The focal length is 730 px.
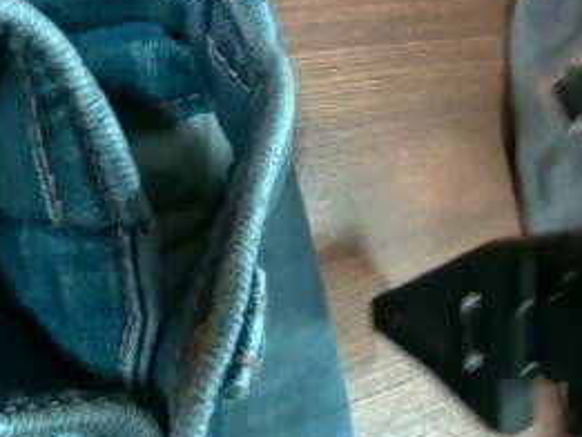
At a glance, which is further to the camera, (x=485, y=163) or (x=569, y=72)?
(x=485, y=163)

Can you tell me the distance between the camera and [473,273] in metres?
0.247

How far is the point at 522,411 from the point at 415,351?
4.4 cm

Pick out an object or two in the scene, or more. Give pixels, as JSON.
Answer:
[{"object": "waistband", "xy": [239, 215]}]

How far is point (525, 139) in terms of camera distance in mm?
425

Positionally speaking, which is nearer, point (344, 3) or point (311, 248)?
point (311, 248)

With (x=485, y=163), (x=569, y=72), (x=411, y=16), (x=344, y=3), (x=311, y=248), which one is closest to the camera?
(x=569, y=72)

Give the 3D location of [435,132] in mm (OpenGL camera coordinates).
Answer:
(73, 43, -392)

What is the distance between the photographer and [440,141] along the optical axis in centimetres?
39.4

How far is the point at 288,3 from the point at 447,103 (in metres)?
0.106

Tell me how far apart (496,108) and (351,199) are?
0.374ft

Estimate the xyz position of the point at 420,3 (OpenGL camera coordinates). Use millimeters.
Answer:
(64, 108, -389)

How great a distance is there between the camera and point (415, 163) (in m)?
0.384

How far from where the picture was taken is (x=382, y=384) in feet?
1.198

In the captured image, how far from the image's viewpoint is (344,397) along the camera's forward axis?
34.3 centimetres

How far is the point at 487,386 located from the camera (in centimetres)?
24.5

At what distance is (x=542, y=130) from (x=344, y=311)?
0.533 ft

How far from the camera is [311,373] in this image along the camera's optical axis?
1.083 feet
